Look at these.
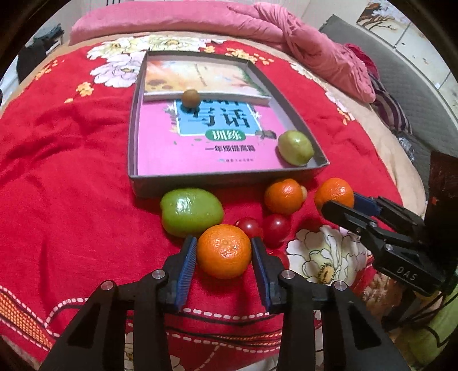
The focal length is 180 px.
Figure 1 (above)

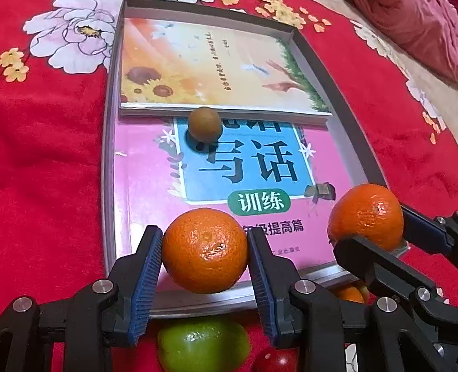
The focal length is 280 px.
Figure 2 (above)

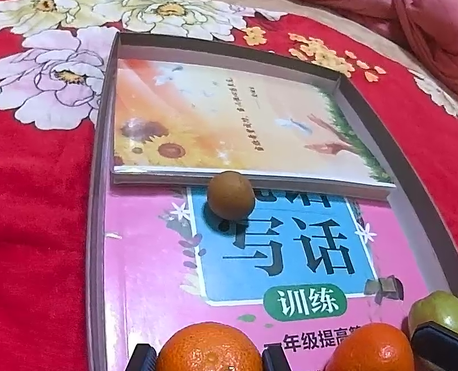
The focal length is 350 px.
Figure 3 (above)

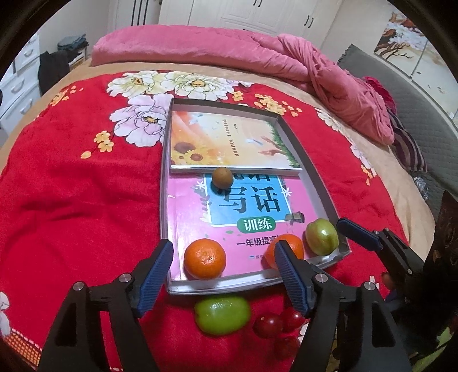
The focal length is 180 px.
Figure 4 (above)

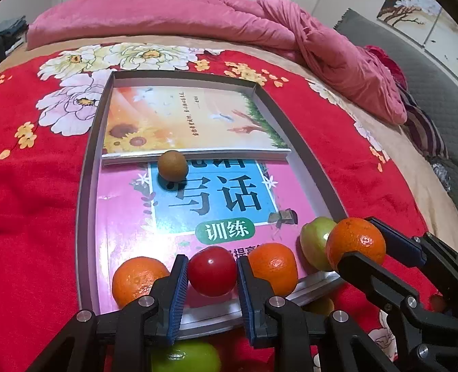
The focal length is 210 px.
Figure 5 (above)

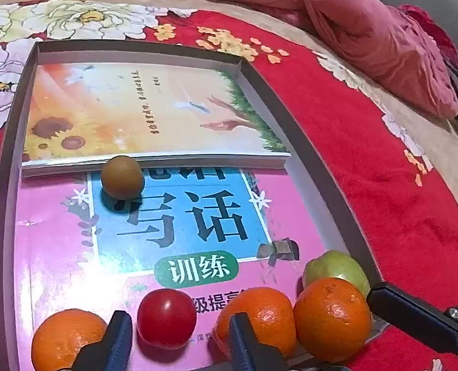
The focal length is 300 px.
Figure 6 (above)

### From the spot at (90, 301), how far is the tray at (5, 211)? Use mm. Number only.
68

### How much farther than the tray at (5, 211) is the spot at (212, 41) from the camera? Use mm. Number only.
250

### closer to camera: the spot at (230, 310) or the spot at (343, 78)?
spot at (230, 310)

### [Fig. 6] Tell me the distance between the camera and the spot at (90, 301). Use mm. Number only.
130

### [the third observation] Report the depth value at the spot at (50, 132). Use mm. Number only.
198

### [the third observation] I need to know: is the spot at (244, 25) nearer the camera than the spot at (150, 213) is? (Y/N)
N.

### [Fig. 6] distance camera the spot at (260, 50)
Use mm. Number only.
401

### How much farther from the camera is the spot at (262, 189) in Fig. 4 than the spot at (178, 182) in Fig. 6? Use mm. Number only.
37

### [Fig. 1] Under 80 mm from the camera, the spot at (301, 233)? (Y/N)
N.

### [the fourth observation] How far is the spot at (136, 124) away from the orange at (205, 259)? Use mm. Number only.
230

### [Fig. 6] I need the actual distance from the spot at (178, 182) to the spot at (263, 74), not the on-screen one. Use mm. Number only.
221

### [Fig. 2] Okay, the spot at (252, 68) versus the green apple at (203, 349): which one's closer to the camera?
green apple at (203, 349)

